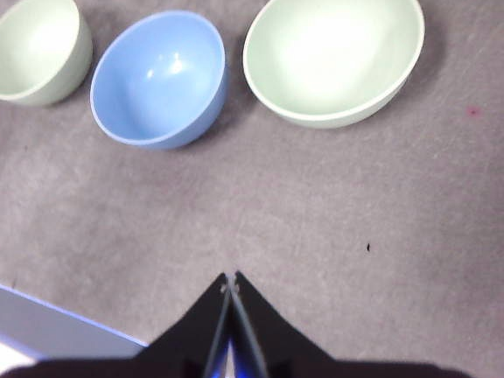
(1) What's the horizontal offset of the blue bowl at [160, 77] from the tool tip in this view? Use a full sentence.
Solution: In the left-right direction, the blue bowl at [160, 77] is displaced from the claw by 7.4 centimetres left.
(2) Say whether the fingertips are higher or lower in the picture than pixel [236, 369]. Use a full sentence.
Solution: In the picture, the fingertips appear higher than pixel [236, 369].
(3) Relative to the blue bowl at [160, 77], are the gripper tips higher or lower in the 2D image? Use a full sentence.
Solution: The gripper tips are lower in the 2D image.
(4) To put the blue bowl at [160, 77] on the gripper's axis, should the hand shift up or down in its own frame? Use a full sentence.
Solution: In gripper coordinates, pointing straight at the blue bowl at [160, 77] requires the gripper to move up.
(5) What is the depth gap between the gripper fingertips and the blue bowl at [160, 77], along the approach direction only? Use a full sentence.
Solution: Along the gripper's pointing direction, the blue bowl at [160, 77] lies ahead of the fingertips by 32.9 centimetres.
